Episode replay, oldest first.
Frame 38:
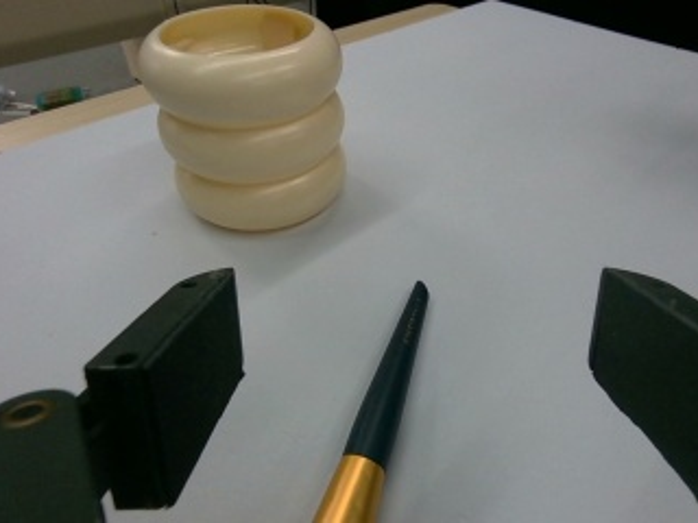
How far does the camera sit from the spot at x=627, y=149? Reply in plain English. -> Around 13.7 inches.
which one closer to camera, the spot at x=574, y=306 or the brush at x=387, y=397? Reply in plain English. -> That's the brush at x=387, y=397.
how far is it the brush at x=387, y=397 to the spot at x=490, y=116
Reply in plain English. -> roughly 11.2 inches
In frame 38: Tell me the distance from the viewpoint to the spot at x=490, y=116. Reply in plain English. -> That's 15.3 inches.
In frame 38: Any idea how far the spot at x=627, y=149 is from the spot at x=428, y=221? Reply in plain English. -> Roughly 7.4 inches.
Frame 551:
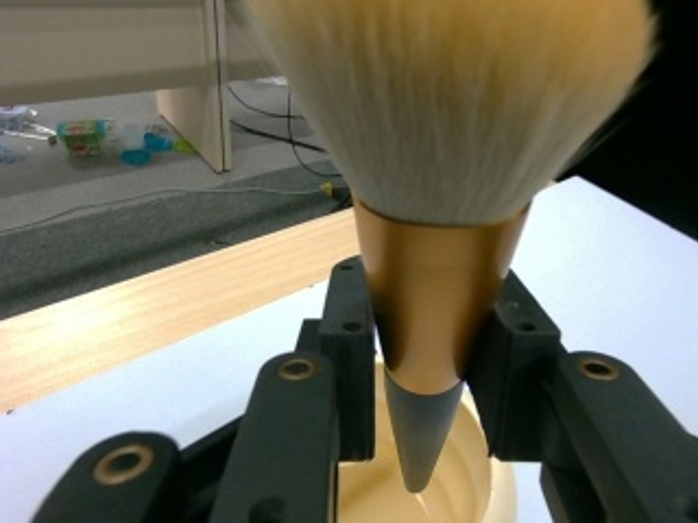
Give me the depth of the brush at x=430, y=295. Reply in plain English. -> It's 2.9 inches away.
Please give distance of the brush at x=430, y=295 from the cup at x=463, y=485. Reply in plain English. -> Estimated: 6.8 inches.
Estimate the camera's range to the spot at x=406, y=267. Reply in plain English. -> I'd say 2.8 inches.
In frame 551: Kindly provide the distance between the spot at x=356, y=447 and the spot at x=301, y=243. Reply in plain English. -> 15.1 inches or so.
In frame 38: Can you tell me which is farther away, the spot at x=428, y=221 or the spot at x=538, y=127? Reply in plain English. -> The spot at x=538, y=127 is further away.
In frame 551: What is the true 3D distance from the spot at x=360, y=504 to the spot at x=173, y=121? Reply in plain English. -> roughly 82.4 inches
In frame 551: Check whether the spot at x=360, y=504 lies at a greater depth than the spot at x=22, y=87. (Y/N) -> N
